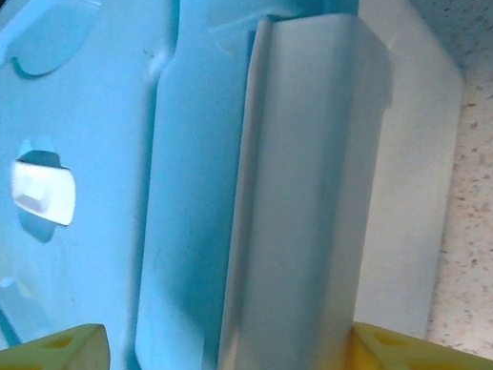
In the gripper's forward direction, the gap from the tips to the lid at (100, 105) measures 0.069 m.
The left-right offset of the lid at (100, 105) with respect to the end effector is 0.043 m to the left.
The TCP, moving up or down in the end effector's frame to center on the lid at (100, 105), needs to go 0.044 m up.
